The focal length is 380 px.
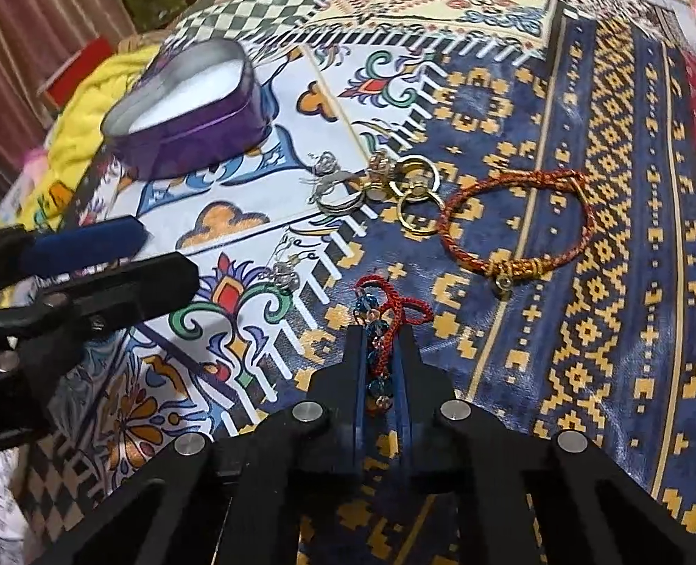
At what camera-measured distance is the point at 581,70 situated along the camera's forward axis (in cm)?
15.1

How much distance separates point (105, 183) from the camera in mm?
214

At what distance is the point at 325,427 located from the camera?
0.257 feet

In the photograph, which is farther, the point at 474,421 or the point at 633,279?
the point at 633,279

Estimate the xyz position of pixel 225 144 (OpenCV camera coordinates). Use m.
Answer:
(-0.063, -0.068, 0.174)

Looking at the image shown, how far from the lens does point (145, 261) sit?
0.10 m

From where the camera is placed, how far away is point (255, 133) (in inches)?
7.05

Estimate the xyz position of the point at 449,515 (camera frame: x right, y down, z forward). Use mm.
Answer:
(26, 64, 85)

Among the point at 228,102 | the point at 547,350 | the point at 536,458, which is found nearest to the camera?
the point at 536,458

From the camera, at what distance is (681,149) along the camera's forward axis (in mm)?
127

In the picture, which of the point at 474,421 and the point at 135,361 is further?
the point at 135,361

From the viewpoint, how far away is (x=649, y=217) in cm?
12.3

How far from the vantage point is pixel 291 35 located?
0.722ft

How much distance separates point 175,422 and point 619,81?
0.842ft

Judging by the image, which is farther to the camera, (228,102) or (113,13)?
(113,13)

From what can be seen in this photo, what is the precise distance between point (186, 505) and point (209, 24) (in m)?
0.34

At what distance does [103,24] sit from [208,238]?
185.5 cm

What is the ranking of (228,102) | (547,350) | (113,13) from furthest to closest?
(113,13)
(228,102)
(547,350)

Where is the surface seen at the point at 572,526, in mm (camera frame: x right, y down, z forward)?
(38, 45, 47)

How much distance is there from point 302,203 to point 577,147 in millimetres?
135

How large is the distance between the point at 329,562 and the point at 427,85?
21.2 centimetres

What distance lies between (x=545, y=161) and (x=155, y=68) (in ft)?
1.04

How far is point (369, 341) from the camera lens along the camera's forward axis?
0.12 meters
